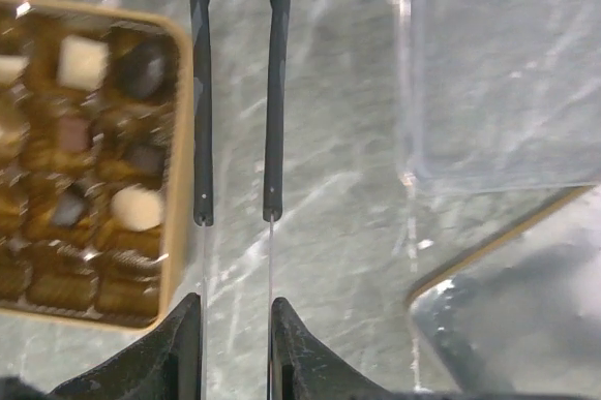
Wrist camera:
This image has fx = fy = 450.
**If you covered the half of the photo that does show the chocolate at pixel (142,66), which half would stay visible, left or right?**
right

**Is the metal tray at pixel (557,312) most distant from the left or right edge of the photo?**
left

